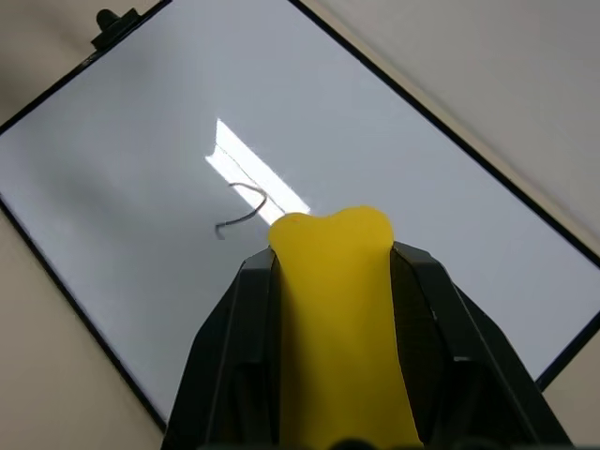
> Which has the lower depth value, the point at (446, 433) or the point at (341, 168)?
point at (446, 433)
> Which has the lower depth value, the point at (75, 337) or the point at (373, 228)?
point at (373, 228)
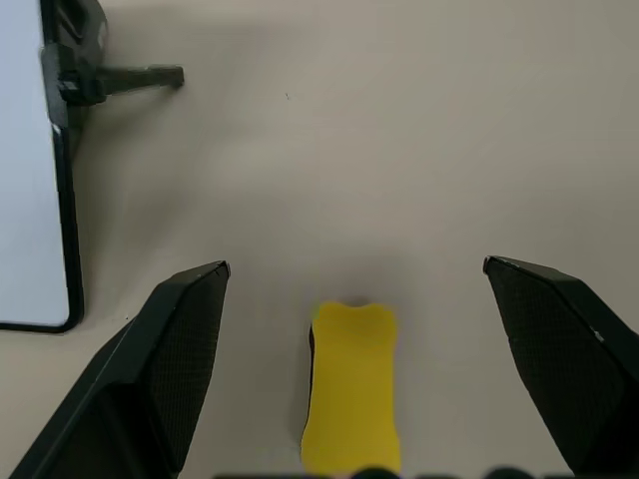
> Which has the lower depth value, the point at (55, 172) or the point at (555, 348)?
point at (555, 348)
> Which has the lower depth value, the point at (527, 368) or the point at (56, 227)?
point at (527, 368)
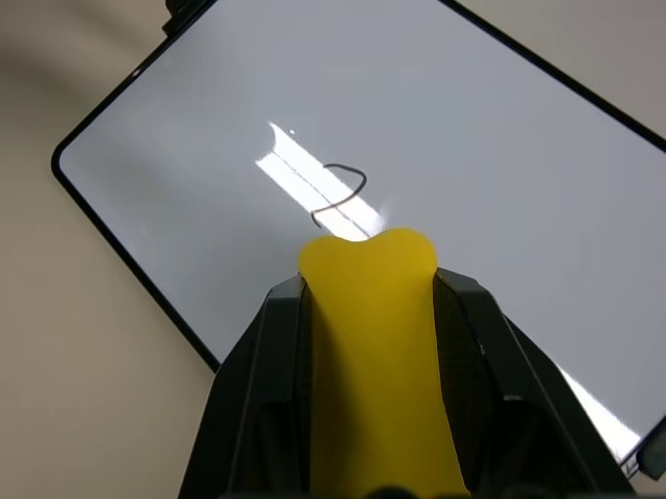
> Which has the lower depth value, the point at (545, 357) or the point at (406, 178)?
point at (545, 357)
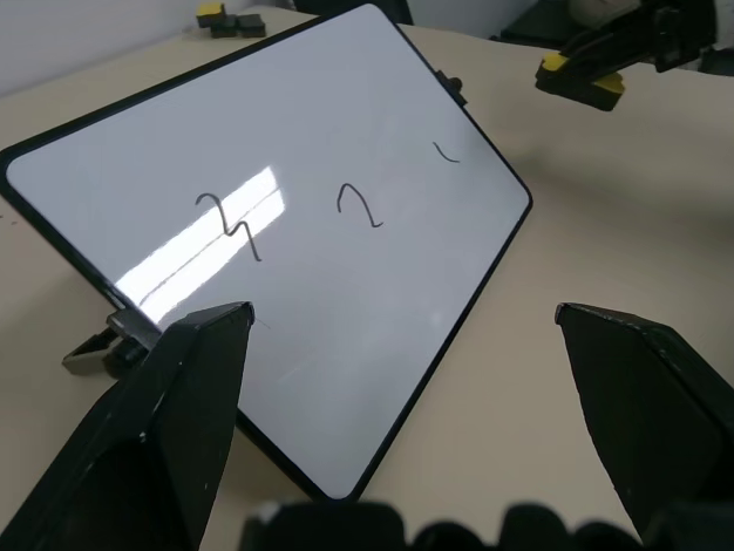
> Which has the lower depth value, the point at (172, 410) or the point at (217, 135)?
point at (172, 410)
